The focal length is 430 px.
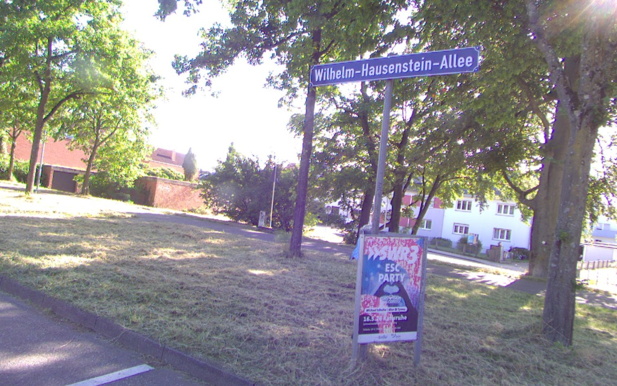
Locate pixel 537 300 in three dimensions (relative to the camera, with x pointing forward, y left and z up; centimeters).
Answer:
(991, -507, -230)

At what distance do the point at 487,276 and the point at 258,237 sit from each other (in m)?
7.85

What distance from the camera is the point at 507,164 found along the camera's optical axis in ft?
57.4

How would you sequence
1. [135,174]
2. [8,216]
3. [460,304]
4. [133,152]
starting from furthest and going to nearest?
[133,152] > [135,174] > [8,216] > [460,304]

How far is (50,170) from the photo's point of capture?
37.1 meters

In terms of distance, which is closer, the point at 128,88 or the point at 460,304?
the point at 460,304

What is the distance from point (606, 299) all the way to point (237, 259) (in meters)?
10.0

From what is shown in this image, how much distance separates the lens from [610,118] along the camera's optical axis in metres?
5.02

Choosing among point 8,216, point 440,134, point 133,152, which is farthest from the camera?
point 133,152

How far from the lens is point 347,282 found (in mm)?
7822

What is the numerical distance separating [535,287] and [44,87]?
1855 centimetres

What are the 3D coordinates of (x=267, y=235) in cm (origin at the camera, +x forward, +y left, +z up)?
(1757, 172, -168)

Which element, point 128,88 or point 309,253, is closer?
point 309,253

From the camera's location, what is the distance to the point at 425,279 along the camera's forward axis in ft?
12.6

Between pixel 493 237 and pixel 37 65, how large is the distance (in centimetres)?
4582

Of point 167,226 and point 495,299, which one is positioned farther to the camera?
point 167,226

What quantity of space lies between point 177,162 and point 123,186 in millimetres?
49079

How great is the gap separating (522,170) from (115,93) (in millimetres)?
18414

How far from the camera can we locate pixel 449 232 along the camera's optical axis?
51871 mm

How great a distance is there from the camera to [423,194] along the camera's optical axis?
25823 millimetres

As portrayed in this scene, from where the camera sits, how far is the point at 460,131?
19.0 metres

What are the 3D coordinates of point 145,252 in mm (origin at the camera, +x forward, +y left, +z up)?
(8094, 3179, -1107)

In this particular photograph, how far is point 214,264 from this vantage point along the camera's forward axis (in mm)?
7985
